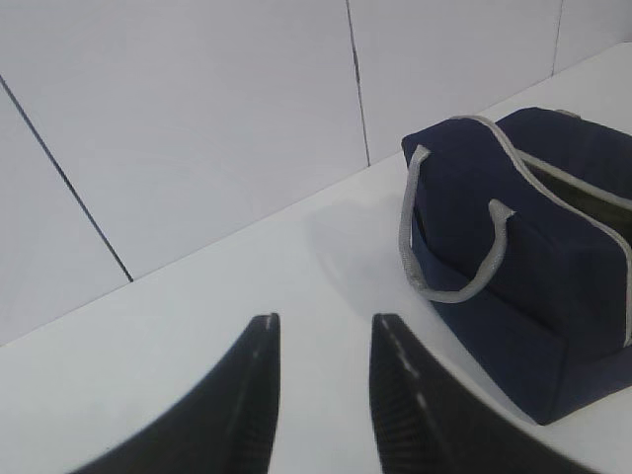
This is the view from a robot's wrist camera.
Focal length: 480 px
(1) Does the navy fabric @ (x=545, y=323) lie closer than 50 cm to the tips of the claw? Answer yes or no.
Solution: yes
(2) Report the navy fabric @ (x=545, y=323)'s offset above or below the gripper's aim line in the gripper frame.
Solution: The TCP, moving up or down in gripper coordinates to center on the navy fabric @ (x=545, y=323), needs to go 12.4 cm down.
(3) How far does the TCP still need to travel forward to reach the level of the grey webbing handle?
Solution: The fingertips would come level with the grey webbing handle after a forward move of 23.4 cm.
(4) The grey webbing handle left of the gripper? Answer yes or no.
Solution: no
